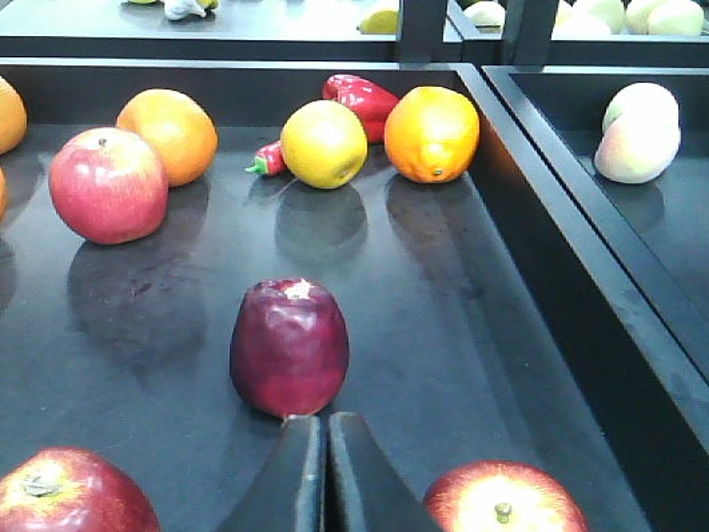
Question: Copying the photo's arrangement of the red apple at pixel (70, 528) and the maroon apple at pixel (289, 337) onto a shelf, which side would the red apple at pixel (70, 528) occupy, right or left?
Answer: Left.

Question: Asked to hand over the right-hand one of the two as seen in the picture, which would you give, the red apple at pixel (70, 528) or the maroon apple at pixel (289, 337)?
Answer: The maroon apple.

